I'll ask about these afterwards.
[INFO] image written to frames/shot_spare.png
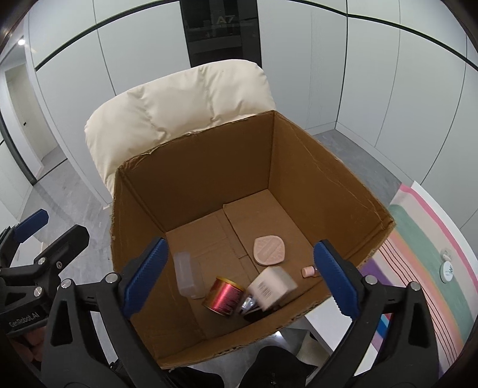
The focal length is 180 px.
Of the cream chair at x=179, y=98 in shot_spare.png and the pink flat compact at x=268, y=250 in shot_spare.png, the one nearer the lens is the pink flat compact.
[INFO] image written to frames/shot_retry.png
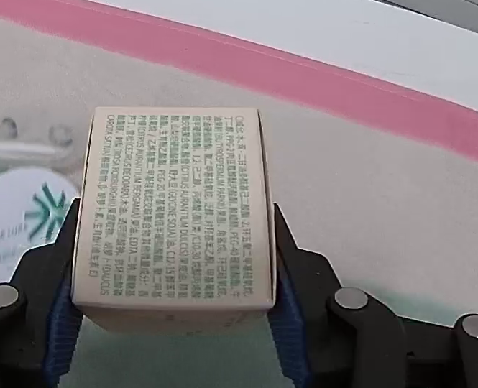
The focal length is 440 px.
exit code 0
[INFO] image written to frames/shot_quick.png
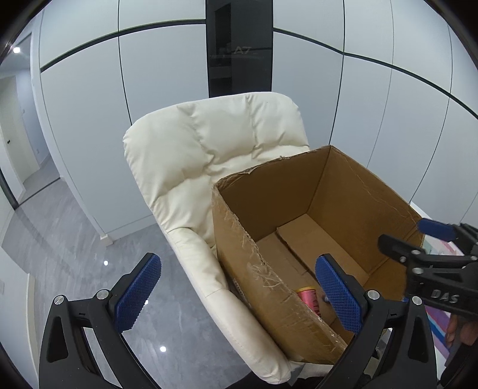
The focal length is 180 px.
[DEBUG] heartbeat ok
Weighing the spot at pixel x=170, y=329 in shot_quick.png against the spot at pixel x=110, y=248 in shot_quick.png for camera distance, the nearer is the spot at pixel x=170, y=329 in shot_quick.png.
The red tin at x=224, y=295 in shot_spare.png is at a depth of 26 cm.
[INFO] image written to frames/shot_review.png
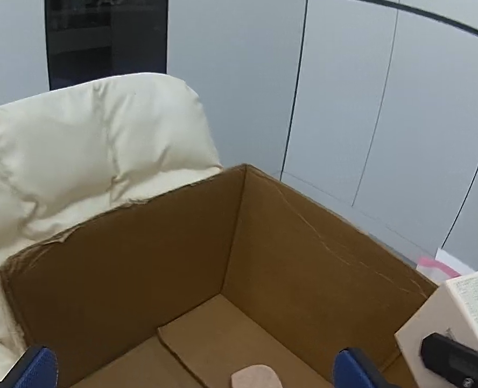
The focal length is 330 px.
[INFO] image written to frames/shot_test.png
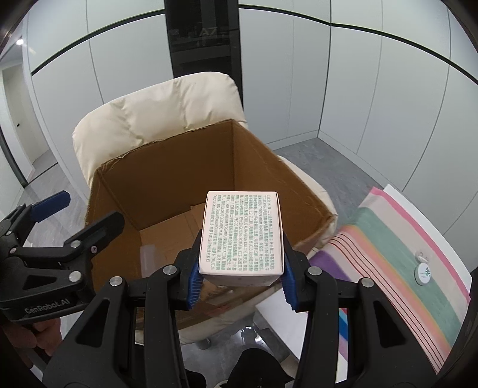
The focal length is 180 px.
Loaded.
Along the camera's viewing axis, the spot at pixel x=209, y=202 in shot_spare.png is 40 cm out.
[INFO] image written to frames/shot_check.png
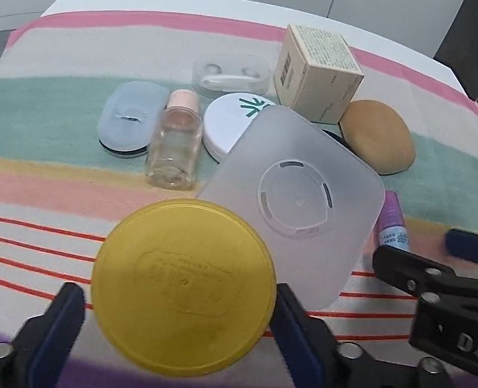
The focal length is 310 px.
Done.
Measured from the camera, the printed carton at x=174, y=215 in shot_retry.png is 10 cm away.
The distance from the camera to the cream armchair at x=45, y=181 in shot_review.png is 38 cm.
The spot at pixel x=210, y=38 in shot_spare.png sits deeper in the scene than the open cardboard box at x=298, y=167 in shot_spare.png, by 31 cm.
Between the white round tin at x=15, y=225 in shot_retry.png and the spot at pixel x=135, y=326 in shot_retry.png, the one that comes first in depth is the spot at pixel x=135, y=326 in shot_retry.png.
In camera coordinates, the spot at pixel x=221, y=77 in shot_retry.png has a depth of 22 cm.
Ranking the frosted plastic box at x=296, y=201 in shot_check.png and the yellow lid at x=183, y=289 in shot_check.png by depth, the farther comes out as the frosted plastic box.
